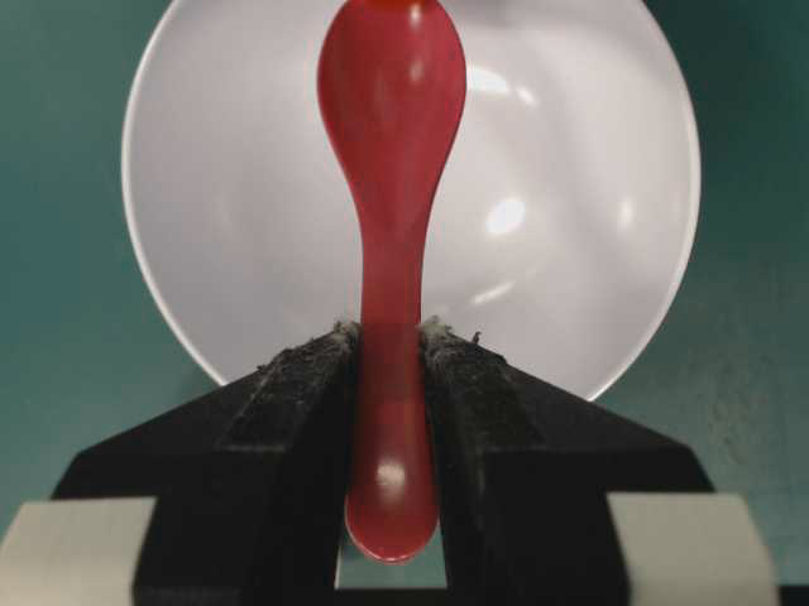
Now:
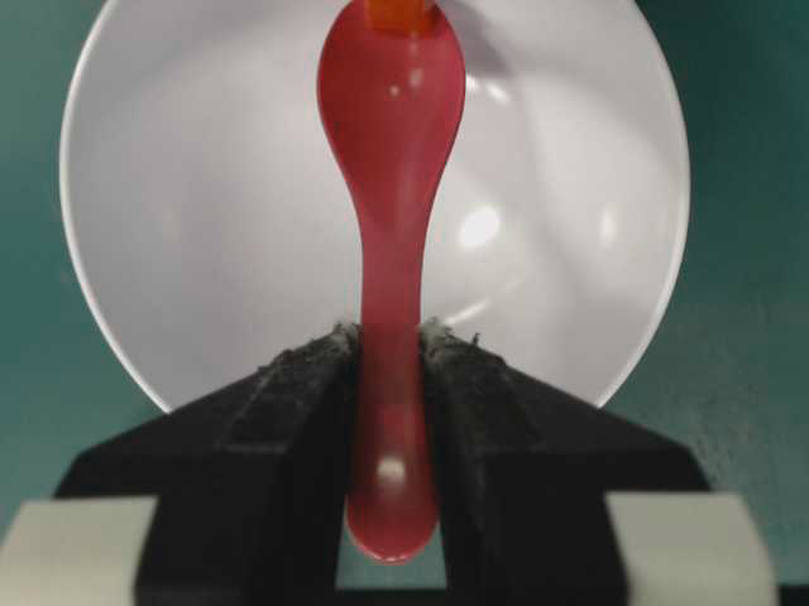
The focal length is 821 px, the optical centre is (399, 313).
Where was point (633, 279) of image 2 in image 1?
[648, 264]
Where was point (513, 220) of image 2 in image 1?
[537, 204]
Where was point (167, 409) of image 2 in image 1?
[222, 384]
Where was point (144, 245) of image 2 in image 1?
[197, 234]
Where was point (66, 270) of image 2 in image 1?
[121, 253]
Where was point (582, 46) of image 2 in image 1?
[600, 45]
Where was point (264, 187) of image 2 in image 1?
[304, 176]
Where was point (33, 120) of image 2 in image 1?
[87, 114]
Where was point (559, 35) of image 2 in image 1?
[579, 35]
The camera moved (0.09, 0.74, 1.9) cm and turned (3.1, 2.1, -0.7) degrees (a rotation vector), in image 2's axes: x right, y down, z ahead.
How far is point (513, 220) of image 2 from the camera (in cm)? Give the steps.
In image 1: (537, 204)
Lens distortion: small
Without the rotation = (537, 204) rotated by (-3.1, -2.1, 0.7) degrees = (507, 251)
Shift in y = 251 - 220 = 31 px
Pixels from centre = 251 - 313 = -62 px
Depth = (focal length * move down - pixels from centre * move ahead) / shift = (821 * 0.74 - (-62) * 1.9) / 31 = (607.54 - (-117.8)) / 31 = 725.34 / 31 = 23.4 cm
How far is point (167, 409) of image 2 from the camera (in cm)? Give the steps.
In image 1: (222, 384)
Lens distortion: small
Without the rotation = (222, 384) rotated by (-3.1, -2.1, 0.7) degrees = (188, 427)
Shift in x = 188 - 167 = 21 px
Pixels from centre = 188 - 399 = -211 px
Depth = (focal length * move right - pixels from centre * move ahead) / shift = (821 * 0.09 - (-211) * 1.9) / 21 = (73.89 - (-400.9)) / 21 = 474.79 / 21 = 22.6 cm
